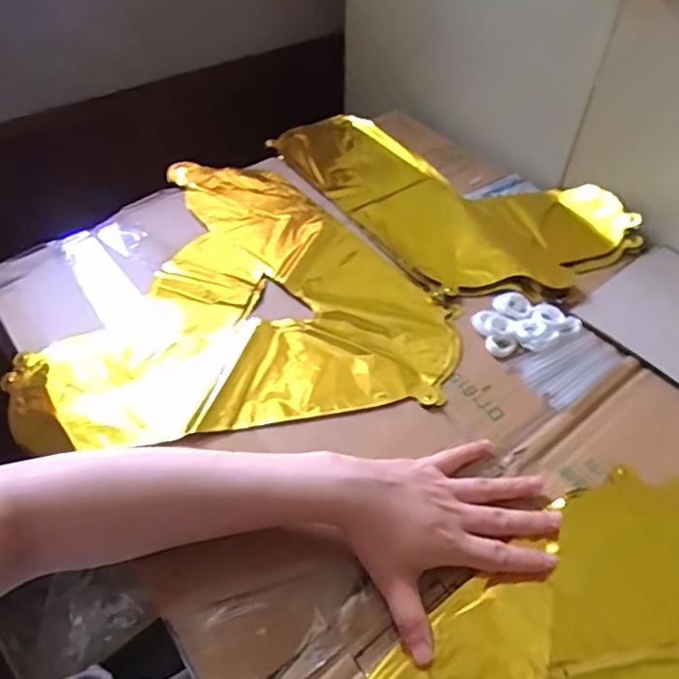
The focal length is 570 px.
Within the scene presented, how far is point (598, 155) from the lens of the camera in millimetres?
628

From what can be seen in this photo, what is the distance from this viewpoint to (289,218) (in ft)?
2.079

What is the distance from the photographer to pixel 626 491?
16.48 inches

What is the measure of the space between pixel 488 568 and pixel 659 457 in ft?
0.578

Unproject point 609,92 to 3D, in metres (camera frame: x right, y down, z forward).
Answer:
(0.280, -0.256, 0.590)

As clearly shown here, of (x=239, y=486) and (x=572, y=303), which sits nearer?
(x=239, y=486)

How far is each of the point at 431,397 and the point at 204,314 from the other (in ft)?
0.738

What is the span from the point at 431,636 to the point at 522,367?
238 mm

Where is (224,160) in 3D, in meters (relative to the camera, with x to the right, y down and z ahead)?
(-0.149, -0.232, 0.741)

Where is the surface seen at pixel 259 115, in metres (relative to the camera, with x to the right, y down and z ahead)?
(-0.102, -0.283, 0.723)

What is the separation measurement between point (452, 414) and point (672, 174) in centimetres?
35.9

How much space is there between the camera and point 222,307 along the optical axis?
0.545 metres

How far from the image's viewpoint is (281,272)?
578 mm

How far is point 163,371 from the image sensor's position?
512mm

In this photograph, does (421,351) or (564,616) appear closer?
(564,616)

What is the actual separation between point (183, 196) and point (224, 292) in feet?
0.585

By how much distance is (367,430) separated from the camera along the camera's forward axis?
46.3 cm

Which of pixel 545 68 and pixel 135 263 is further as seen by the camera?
pixel 545 68

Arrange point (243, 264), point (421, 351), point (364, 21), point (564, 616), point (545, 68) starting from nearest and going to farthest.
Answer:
point (564, 616) < point (421, 351) < point (243, 264) < point (364, 21) < point (545, 68)

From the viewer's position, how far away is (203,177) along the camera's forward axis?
69.4 centimetres

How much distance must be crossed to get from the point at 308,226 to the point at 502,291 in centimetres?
21.7

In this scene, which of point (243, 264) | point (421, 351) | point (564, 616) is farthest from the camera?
point (243, 264)

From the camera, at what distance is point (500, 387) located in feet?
1.612
